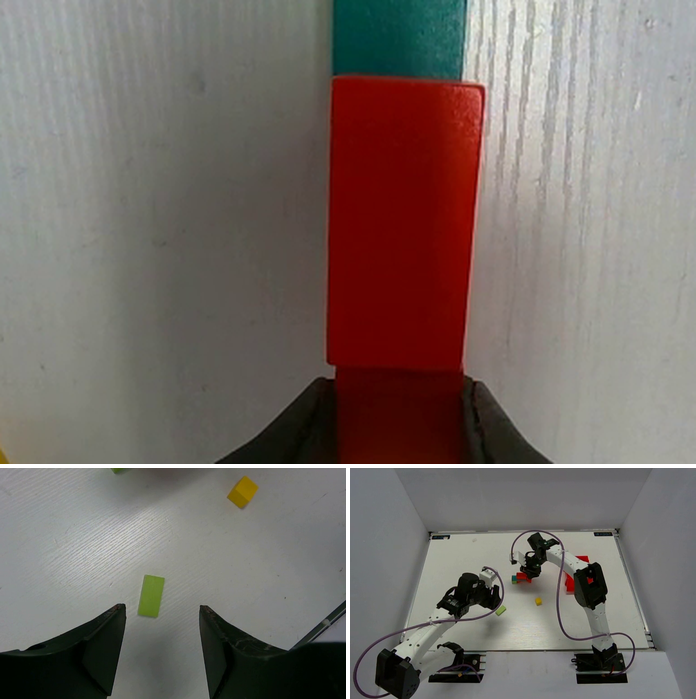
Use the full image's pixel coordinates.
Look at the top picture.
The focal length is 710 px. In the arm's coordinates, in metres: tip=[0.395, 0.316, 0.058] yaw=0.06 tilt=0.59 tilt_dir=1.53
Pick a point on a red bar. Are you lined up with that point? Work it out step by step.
Red bar: at (405, 244)
Where the gripper would land: (401, 396)
Error right in the image ~ 0.000 m
Error up in the image ~ 0.036 m
Image right, in the arm's axes = (cos(yaw), sin(yaw)) = (cos(0.06), sin(0.06)) = (0.998, 0.060)
Image up, in the arm's axes = (-sin(yaw), cos(yaw)) = (-0.060, 0.998)
Move = error right * image right + error up * image up = 0.000 * (0.998, 0.060) + 0.036 * (-0.060, 0.998) = (-0.002, 0.036) m
Goal = tip + move = (0.395, 0.316) + (-0.002, 0.036) = (0.393, 0.352) m
Distance to move = sqrt((-0.002)**2 + 0.036**2) = 0.036 m
Lined up (within 0.02 m)? 0.036 >= 0.02, so no
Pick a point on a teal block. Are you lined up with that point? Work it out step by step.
Teal block: at (399, 6)
Where the gripper would land: (401, 396)
Error right in the image ~ 0.001 m
Error up in the image ~ 0.076 m
Image right, in the arm's axes = (cos(yaw), sin(yaw)) = (cos(0.06), sin(0.06)) = (0.998, 0.060)
Image up, in the arm's axes = (-sin(yaw), cos(yaw)) = (-0.060, 0.998)
Move = error right * image right + error up * image up = 0.001 * (0.998, 0.060) + 0.076 * (-0.060, 0.998) = (-0.004, 0.076) m
Goal = tip + move = (0.395, 0.316) + (-0.004, 0.076) = (0.391, 0.392) m
Distance to move = sqrt((-0.004)**2 + 0.076**2) = 0.076 m
Lined up (within 0.02 m)? 0.076 >= 0.02, so no
